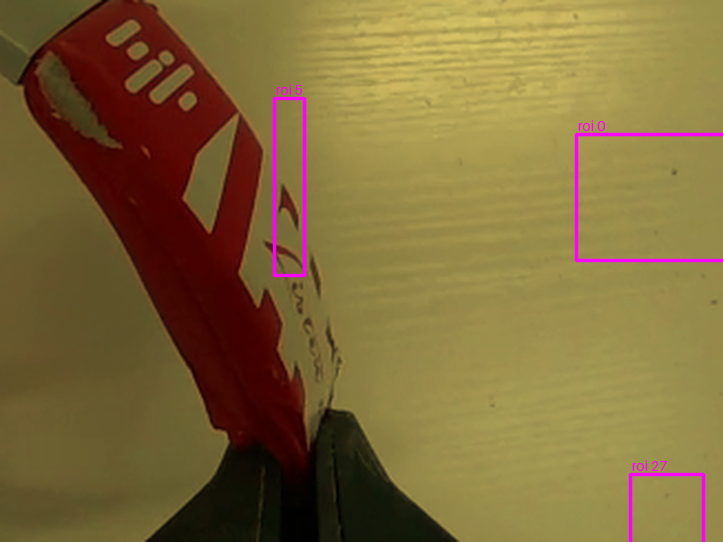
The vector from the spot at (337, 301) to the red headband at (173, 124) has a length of 15.9 cm.
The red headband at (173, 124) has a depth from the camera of 10.0 cm.
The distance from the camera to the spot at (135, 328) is 25.2 cm.
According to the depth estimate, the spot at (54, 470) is 26.0 cm from the camera.
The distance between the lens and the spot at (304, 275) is 12.0 cm.
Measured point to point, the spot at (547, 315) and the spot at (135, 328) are 12.3 cm apart.
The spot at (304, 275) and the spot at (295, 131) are 13.1 cm apart.
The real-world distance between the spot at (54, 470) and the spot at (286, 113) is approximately 12.9 cm.
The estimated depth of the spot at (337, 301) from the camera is 25.7 cm.
